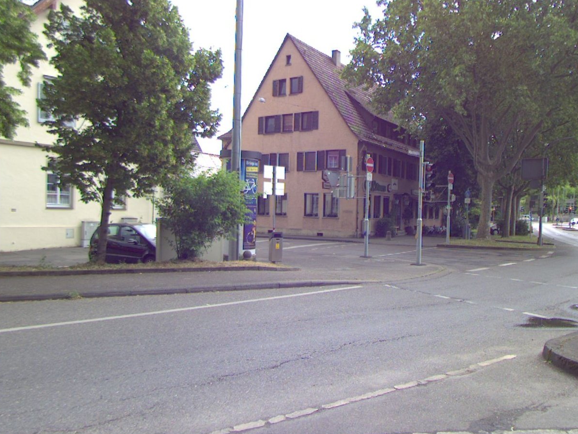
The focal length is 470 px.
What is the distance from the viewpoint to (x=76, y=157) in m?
11.5

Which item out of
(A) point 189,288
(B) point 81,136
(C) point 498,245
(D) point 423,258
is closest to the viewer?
(A) point 189,288

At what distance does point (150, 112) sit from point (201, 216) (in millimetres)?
3214

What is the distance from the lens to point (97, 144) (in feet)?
34.8

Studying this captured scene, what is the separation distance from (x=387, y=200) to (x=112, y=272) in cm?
2920

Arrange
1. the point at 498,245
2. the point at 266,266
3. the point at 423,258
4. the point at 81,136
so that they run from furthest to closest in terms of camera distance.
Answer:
the point at 498,245, the point at 423,258, the point at 266,266, the point at 81,136

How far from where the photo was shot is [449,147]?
127ft

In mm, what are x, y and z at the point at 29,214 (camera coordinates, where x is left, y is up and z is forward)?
(11646, 127, 21762)

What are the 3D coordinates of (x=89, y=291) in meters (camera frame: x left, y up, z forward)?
(3.44, -1.24, 8.33)

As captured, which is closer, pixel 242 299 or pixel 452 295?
pixel 242 299

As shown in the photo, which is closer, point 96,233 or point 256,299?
point 256,299

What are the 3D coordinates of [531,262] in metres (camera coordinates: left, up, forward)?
(-8.61, -1.55, 16.51)

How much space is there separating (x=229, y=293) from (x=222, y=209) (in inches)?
162

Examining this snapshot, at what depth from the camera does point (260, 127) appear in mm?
36901

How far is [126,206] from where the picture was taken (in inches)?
993

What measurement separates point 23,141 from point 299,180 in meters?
18.3

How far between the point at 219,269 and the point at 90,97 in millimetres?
4608

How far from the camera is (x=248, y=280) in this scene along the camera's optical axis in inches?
387

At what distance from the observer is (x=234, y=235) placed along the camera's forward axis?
14830 mm

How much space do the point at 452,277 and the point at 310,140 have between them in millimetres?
23416

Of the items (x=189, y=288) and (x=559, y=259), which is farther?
(x=559, y=259)

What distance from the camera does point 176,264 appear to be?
1113 cm

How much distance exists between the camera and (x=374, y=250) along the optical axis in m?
21.3
